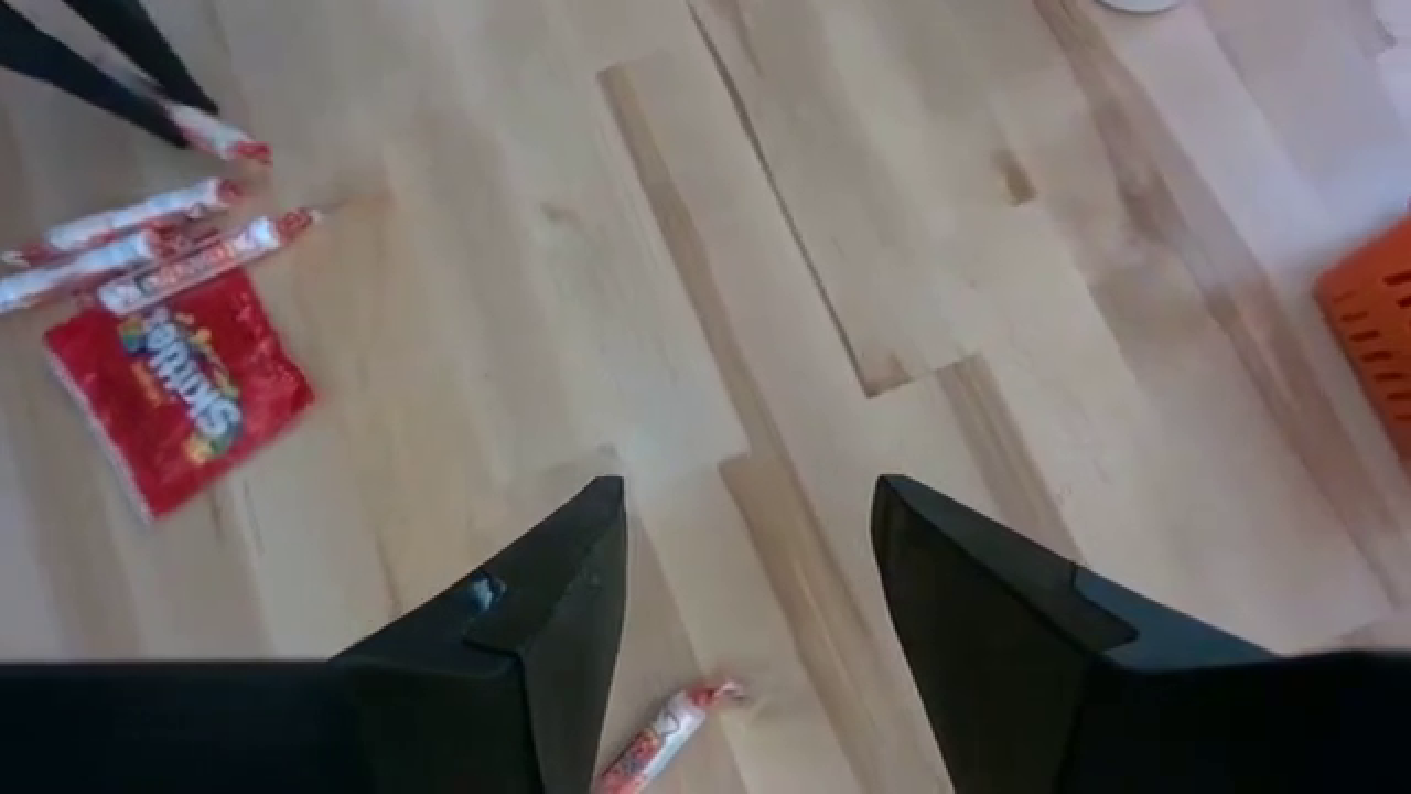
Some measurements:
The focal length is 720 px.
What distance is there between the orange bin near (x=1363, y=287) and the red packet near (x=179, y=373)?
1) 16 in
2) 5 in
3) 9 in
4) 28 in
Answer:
1
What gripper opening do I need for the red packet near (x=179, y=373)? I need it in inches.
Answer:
3 in
